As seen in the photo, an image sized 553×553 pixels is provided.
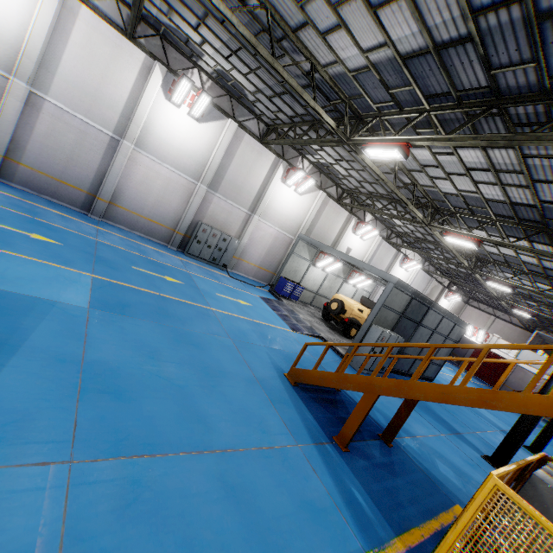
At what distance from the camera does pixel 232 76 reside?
13.0 meters

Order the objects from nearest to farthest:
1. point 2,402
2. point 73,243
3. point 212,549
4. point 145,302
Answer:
point 212,549
point 2,402
point 145,302
point 73,243

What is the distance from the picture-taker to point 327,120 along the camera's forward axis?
392 inches

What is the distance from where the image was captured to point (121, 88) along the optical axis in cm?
1269

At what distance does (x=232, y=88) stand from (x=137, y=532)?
1700 cm

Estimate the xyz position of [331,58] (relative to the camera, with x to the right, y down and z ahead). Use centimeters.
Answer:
(170, -676, 856)

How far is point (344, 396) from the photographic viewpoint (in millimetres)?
9242

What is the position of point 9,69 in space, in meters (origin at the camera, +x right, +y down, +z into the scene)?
(-10.48, -8.13, 10.87)

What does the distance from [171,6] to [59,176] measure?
8.59 metres

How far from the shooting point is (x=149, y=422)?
445 cm

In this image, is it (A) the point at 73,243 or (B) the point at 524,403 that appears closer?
(B) the point at 524,403

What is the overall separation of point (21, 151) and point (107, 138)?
3.42 metres

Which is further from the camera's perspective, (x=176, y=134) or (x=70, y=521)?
(x=176, y=134)

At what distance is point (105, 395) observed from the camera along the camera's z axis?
177 inches

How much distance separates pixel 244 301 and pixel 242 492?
32.3 ft

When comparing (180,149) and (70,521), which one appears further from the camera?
(180,149)

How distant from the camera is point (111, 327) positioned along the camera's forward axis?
6.24m

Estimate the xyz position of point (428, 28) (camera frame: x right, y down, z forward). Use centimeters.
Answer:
(337, -550, 614)

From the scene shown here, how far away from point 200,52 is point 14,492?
15.7 m

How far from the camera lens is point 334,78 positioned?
938 centimetres

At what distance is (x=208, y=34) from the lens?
10.8 meters

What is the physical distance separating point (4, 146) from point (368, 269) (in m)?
16.7

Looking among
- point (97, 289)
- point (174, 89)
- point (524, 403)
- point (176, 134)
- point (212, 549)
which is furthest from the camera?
point (176, 134)
